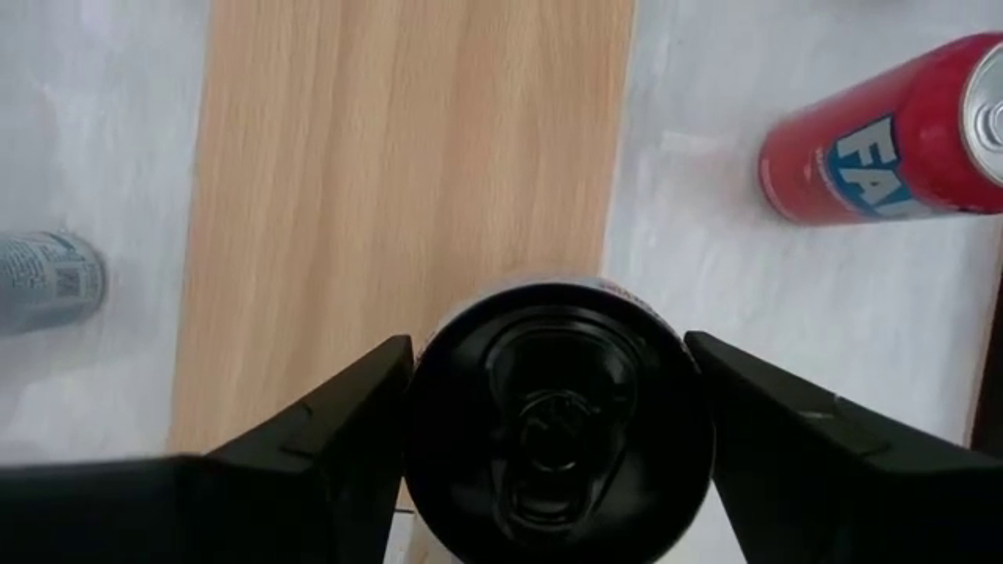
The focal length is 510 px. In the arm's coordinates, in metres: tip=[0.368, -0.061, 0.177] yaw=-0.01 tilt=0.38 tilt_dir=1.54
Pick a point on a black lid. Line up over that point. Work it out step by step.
Black lid: at (558, 431)
Where the gripper would land: (552, 367)
Offset right in the image ~ -0.001 m
Offset up in the image ~ -0.007 m
Image right, in the arm's axes = (cos(yaw), sin(yaw)) = (cos(-0.01), sin(-0.01)) = (1.000, -0.010)
Image up, in the arm's axes = (-sin(yaw), cos(yaw)) = (0.010, 1.000)
Move = offset right * image right + offset up * image up = -0.001 * (1.000, -0.010) + (-0.007) * (0.010, 1.000) = (-0.001, -0.007) m
Target = tip + move = (0.368, -0.061) + (-0.001, -0.007) = (0.367, -0.068) m
Length of the move = sqrt((-0.001)**2 + (-0.007)**2) = 0.007 m
Lined up before moving (within 0.02 m)? 0.007 < 0.02, so yes
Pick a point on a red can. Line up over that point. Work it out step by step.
Red can: at (886, 154)
Where the gripper would land: (552, 367)
Offset right in the image ~ 0.137 m
Offset up in the image ~ 0.069 m
Image right, in the arm's axes = (cos(yaw), sin(yaw)) = (cos(-0.01), sin(-0.01)) = (1.000, -0.010)
Image up, in the arm's axes = (-sin(yaw), cos(yaw)) = (0.010, 1.000)
Move = offset right * image right + offset up * image up = 0.137 * (1.000, -0.010) + 0.069 * (0.010, 1.000) = (0.138, 0.068) m
Target = tip + move = (0.368, -0.061) + (0.138, 0.068) = (0.506, 0.007) m
Length of the move = sqrt(0.138**2 + 0.068**2) = 0.154 m
Lined up before moving (within 0.02 m)? 0.154 >= 0.02, so no
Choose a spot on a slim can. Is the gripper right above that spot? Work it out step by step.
Slim can: at (54, 282)
Where the gripper would land: (552, 367)
Offset right in the image ~ -0.230 m
Offset up in the image ~ 0.021 m
Image right, in the arm's axes = (cos(yaw), sin(yaw)) = (cos(-0.01), sin(-0.01)) = (1.000, -0.010)
Image up, in the arm's axes = (-sin(yaw), cos(yaw)) = (0.010, 1.000)
Move = offset right * image right + offset up * image up = -0.230 * (1.000, -0.010) + 0.021 * (0.010, 1.000) = (-0.230, 0.023) m
Target = tip + move = (0.368, -0.061) + (-0.230, 0.023) = (0.138, -0.038) m
Length of the move = sqrt((-0.230)**2 + 0.023**2) = 0.231 m
Lined up (within 0.02 m)? 0.231 >= 0.02, so no
